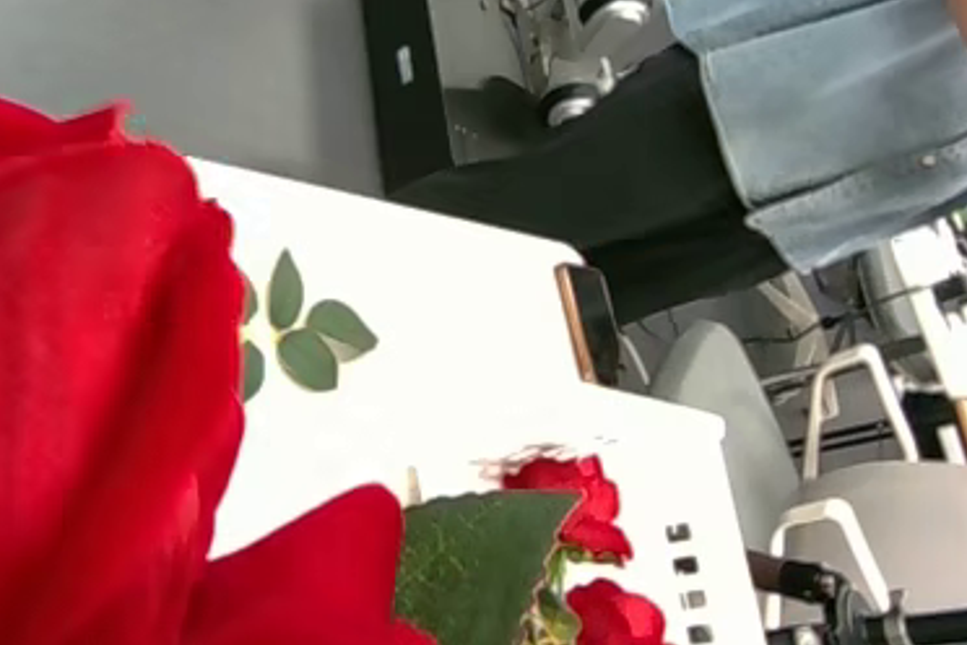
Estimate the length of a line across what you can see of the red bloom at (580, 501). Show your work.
True span ≈ 9.2 cm
Opposite edges: (538, 459), (631, 552)
Span in pixels = √((631 - 538)² + (552 - 459)²) = 132 px
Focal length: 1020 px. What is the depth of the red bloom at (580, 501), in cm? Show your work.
Distance = focal length × true span / span in pixels = 1020 × 9.2 / 132 = 71.1 cm
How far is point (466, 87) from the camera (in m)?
2.235
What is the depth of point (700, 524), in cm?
78.6
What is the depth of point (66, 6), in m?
1.653
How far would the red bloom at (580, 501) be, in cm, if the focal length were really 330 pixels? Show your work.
Distance = focal length × true span / span in pixels = 330 × 9.2 / 132 = 23.0 cm
